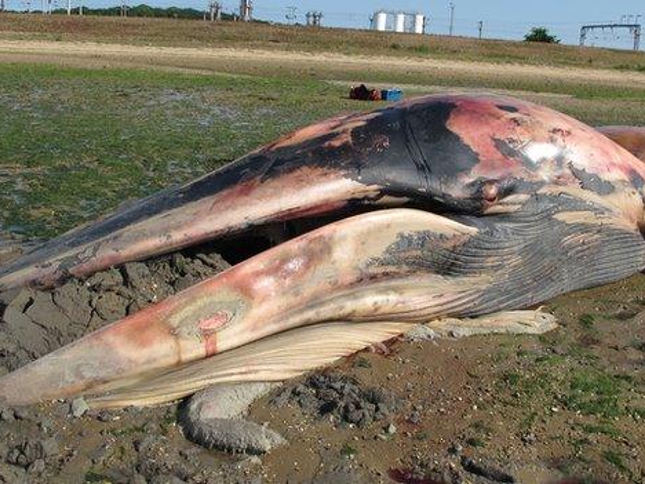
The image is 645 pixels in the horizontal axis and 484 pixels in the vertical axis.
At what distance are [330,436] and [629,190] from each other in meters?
3.13

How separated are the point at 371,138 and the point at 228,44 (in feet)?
144

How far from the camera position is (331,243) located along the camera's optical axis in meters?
4.70

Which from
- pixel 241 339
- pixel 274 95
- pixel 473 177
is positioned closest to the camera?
pixel 241 339

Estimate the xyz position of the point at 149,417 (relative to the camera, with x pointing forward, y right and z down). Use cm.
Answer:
(424, -86, 87)

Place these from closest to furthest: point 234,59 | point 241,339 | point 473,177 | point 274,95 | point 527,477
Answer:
point 527,477 < point 241,339 < point 473,177 < point 274,95 < point 234,59

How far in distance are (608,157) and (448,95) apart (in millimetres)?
1243

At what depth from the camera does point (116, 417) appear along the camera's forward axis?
4.19 meters

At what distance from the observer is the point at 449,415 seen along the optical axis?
14.1ft

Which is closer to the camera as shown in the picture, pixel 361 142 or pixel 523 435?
pixel 523 435

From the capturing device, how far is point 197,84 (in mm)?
24525

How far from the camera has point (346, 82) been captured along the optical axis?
101 feet

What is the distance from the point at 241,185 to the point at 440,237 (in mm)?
1218

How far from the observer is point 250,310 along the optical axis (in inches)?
175

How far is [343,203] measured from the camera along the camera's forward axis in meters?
5.01

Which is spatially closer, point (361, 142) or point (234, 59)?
point (361, 142)

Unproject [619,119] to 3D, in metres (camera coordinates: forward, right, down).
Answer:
(21.60, 7.66, -3.16)

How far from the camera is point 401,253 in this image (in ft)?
16.2

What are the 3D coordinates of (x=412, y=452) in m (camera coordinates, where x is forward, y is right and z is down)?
(3.92, 0.42, 0.98)

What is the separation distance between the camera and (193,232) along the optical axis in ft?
15.6

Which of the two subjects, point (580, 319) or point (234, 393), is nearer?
point (234, 393)

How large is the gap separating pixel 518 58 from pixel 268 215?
156 feet

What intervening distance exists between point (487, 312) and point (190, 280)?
1.92 metres
